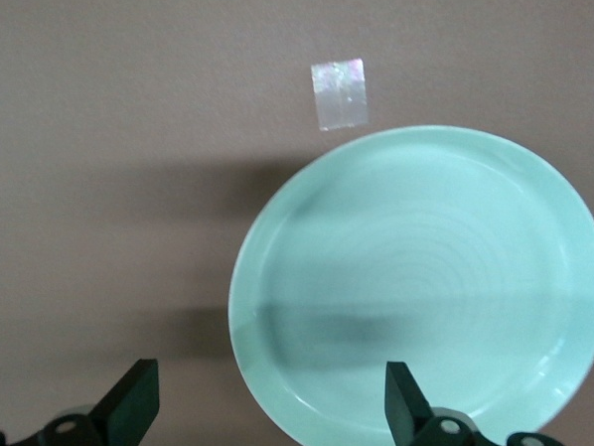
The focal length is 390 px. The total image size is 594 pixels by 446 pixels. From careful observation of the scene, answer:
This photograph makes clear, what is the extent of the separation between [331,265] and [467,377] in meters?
0.101

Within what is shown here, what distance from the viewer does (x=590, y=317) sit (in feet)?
0.630

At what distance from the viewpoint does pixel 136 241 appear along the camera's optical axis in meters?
0.196

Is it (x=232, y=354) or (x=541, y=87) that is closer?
(x=541, y=87)

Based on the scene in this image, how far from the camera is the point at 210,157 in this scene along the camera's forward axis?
0.614 ft

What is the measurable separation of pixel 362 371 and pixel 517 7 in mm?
194

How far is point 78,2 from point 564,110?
0.757ft

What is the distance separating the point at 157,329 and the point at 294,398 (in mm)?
84

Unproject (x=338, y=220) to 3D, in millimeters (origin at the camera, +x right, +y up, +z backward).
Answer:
(20, 1, -192)

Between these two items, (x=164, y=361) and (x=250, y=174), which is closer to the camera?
(x=250, y=174)

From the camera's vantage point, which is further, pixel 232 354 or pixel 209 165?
pixel 232 354

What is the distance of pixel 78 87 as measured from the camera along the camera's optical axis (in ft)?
0.590

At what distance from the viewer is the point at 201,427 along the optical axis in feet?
0.723

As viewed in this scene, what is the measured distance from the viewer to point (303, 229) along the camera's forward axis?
0.192 meters

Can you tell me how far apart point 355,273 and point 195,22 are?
0.142 metres

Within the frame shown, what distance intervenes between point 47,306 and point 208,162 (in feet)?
0.386

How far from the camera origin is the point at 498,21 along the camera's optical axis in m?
0.174

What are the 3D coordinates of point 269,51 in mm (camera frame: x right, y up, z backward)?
(-13, 79, -177)

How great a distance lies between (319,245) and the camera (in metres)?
0.195

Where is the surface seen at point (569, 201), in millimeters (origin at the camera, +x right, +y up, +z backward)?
(127, 10, -178)

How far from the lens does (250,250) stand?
18.5 centimetres
